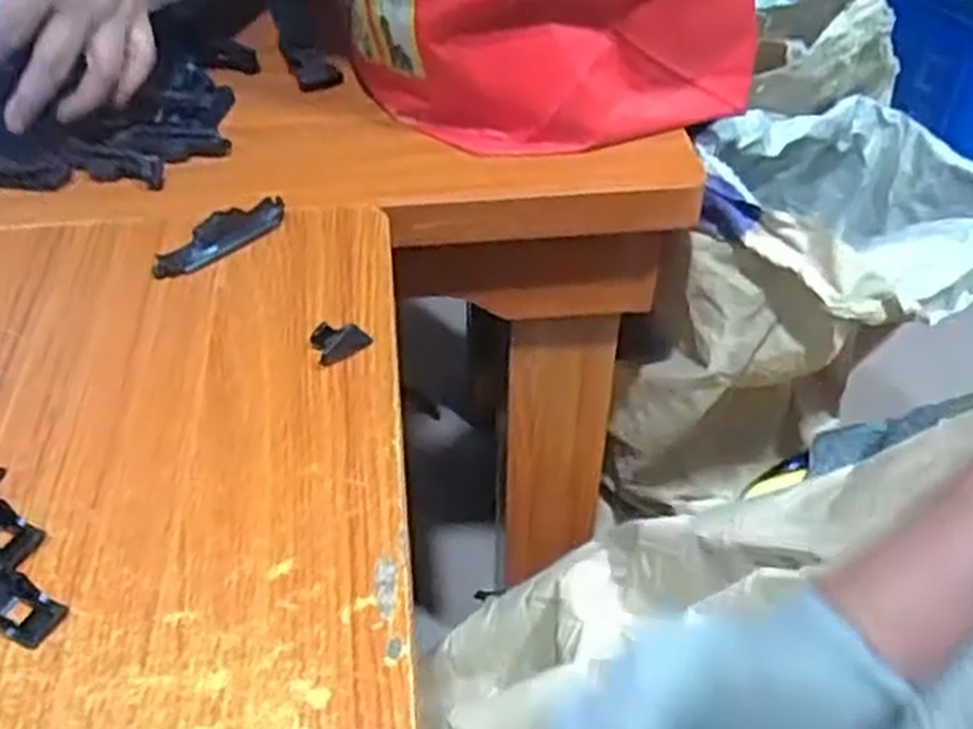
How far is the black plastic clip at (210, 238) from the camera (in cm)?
50.3
